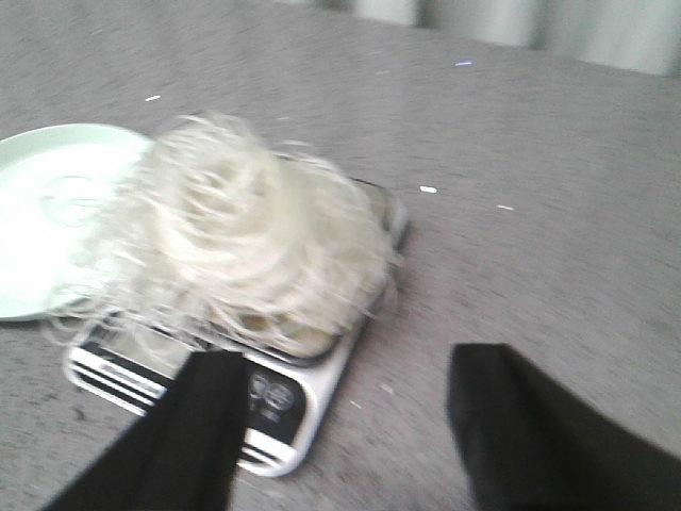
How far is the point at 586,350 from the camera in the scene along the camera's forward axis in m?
0.335

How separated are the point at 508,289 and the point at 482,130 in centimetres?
17.1

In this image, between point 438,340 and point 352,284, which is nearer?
point 352,284

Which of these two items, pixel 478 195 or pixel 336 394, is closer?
pixel 336 394

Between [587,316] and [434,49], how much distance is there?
332mm

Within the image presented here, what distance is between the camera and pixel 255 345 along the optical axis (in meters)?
0.304

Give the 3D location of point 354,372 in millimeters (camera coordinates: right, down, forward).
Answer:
(11, 80, 324)

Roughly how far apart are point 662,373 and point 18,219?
454mm

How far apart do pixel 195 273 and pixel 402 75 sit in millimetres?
343

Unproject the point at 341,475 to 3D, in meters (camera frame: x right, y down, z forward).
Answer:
(0.002, 0.126, 0.287)

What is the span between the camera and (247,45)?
0.557 meters

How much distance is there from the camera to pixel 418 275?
37.0 centimetres

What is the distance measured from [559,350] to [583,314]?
0.115ft

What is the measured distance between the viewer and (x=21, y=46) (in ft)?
1.812

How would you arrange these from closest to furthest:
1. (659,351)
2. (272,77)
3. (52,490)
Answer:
1. (52,490)
2. (659,351)
3. (272,77)

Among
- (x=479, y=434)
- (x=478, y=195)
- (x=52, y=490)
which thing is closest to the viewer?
(x=479, y=434)

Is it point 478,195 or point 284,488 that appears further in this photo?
point 478,195

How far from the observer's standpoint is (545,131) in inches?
18.51

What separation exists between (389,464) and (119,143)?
323 millimetres

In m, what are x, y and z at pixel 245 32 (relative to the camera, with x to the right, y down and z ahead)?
(-0.100, -0.229, 0.574)

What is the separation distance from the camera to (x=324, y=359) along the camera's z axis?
0.305 meters

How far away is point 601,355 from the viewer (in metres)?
0.333

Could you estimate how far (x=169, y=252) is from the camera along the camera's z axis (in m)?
0.272
